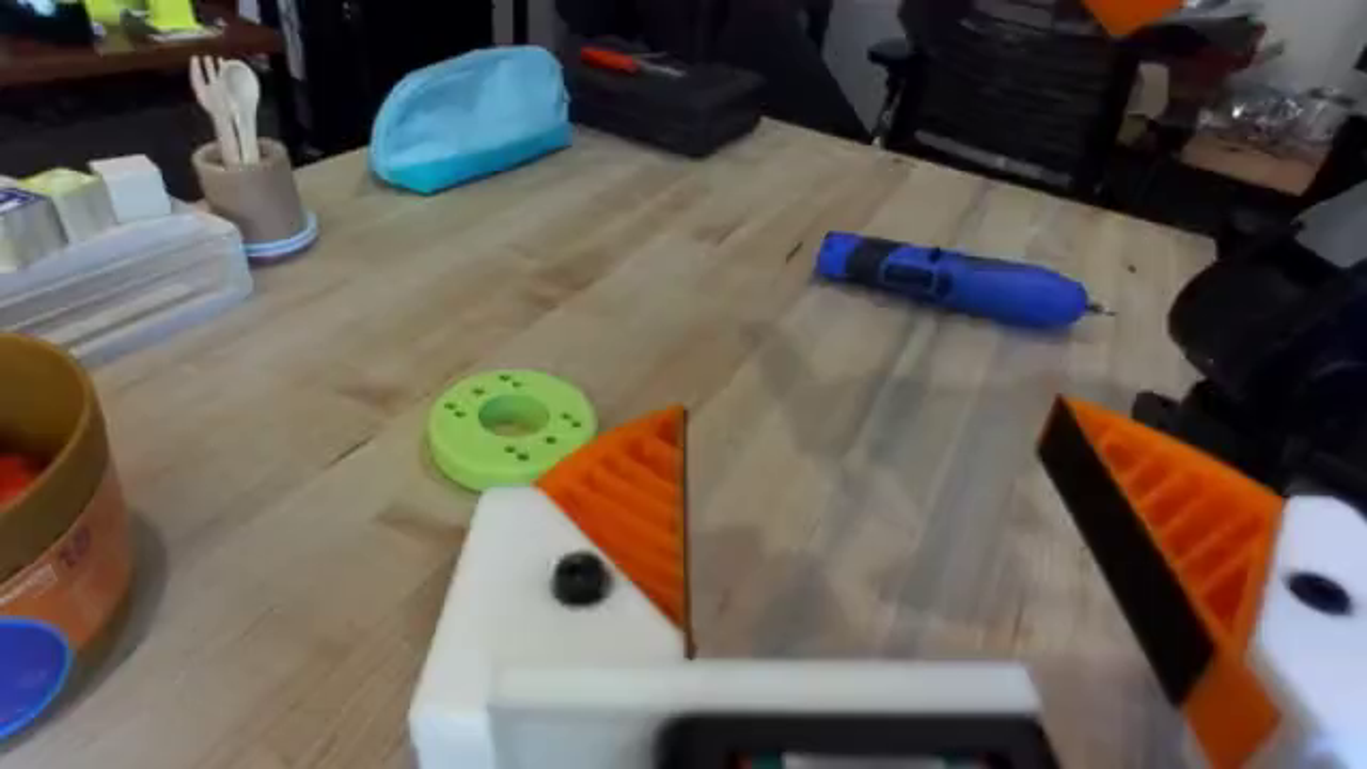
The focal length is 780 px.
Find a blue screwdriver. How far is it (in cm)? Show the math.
Location: (949, 278)
Opposite edges: (819, 254), (1102, 311)
Apparent size = √((1102 - 819)² + (311 - 254)²) = 289 px
Real size ≈ 23.7 cm
Depth = focal length × real size / apparent size = 780 × 23.7 / 289 = 64.0 cm
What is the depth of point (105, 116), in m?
2.614
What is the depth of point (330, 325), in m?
0.500
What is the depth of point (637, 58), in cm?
85.5
